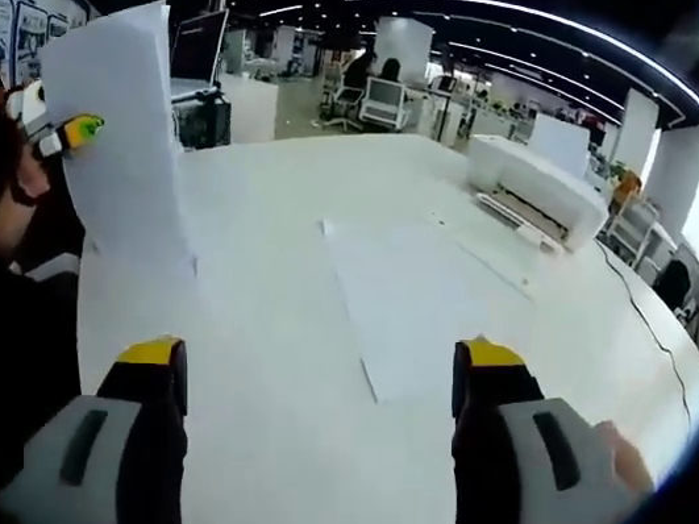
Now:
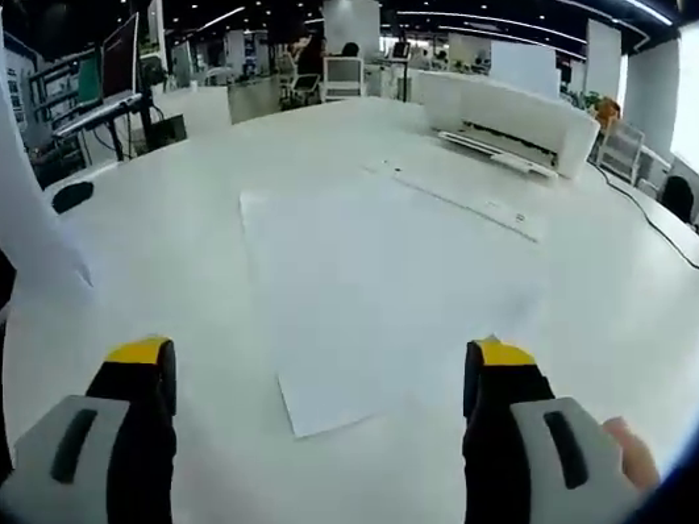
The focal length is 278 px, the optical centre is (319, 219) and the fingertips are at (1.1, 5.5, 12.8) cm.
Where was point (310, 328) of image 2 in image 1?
[381, 333]
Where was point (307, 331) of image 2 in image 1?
[380, 334]
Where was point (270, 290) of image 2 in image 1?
[353, 302]
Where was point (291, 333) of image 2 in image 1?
[370, 334]
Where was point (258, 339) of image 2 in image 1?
[348, 334]
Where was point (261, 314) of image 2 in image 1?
[348, 317]
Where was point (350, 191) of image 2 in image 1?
[405, 234]
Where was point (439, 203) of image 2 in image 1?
[468, 258]
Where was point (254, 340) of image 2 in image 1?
[345, 335]
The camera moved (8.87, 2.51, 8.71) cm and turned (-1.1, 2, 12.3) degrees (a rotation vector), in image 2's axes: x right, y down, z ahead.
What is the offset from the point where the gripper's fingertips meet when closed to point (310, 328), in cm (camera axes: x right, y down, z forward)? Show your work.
In image 1: (381, 333)
Lens distortion: too large to triangulate
Estimated depth ~ 19.2 cm
Right of the camera ~ -0.7 cm
Down from the camera ~ 8.0 cm
From the fingertips = (right, down, depth) - fingertips = (-0.7, 8.0, 19.2) - (1.1, 5.5, 12.8) = (-1.8, 2.5, 6.4) cm
Between the fingers? no
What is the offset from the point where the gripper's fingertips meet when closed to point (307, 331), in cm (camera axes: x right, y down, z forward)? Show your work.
In image 1: (380, 334)
Lens distortion: too large to triangulate
Estimated depth ~ 19.0 cm
Right of the camera ~ -0.9 cm
Down from the camera ~ 8.1 cm
From the fingertips = (right, down, depth) - fingertips = (-0.9, 8.1, 19.0) - (1.1, 5.5, 12.8) = (-2.0, 2.6, 6.2) cm
Between the fingers? no
